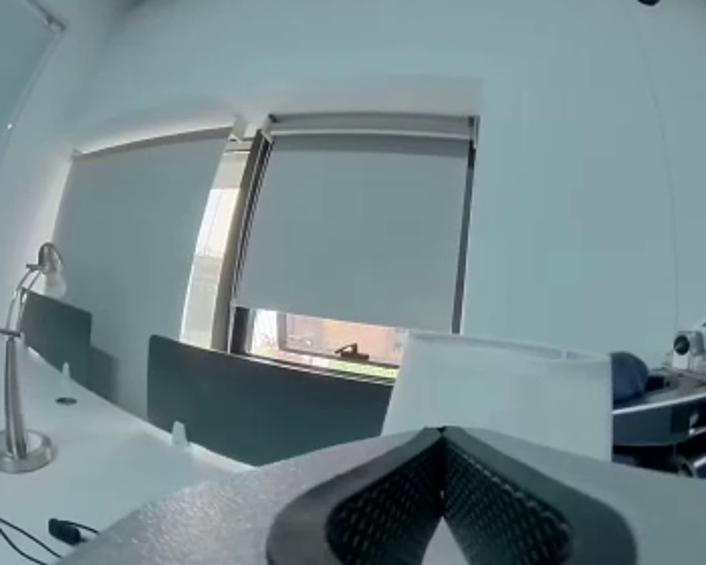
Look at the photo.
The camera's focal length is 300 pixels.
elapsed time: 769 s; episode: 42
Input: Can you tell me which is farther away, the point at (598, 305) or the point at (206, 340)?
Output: The point at (206, 340).
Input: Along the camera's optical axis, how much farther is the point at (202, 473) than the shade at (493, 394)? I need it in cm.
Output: 53.2 centimetres.
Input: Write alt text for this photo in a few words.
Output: Gripper view of an office with covered windows
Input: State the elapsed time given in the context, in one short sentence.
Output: The elapsed time is 769 s.
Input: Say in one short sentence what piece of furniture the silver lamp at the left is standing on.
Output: The silver lamp is standing on a white desk.
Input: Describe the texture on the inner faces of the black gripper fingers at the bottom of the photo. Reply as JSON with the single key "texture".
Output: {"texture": "bumpy grid"}
